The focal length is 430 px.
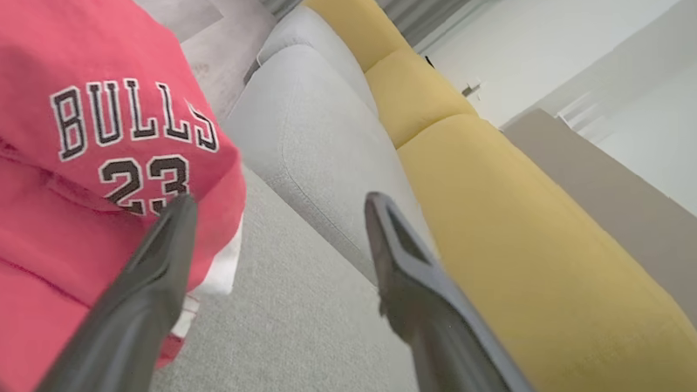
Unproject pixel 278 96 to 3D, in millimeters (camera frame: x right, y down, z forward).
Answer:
(-153, -219, 918)

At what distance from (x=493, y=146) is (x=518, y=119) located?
639 millimetres

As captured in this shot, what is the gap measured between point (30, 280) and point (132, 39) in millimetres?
102

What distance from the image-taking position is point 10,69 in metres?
0.12

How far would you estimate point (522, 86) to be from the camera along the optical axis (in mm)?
2117

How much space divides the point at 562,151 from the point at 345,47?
1.36m

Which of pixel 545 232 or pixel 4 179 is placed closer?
pixel 4 179

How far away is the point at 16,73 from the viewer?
12.4 cm

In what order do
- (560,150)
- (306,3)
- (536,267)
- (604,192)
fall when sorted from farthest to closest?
(306,3)
(560,150)
(604,192)
(536,267)

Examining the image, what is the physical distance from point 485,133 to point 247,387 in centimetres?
143.6

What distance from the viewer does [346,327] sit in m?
0.37

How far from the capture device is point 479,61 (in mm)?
2607

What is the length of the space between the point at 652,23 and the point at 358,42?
1479 millimetres

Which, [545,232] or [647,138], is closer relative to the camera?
[545,232]

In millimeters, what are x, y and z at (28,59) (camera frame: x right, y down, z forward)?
(-106, -46, 125)

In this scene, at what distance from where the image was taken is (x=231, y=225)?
0.18 m

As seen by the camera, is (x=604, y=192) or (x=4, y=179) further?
(x=604, y=192)

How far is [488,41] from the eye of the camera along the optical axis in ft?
8.92

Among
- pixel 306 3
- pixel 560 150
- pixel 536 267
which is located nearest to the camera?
pixel 536 267

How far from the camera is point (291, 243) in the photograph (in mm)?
385

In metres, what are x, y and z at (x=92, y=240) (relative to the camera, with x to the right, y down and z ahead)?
(-0.105, 0.019, 0.163)

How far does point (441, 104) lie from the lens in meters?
1.80

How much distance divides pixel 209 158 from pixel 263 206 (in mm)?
217
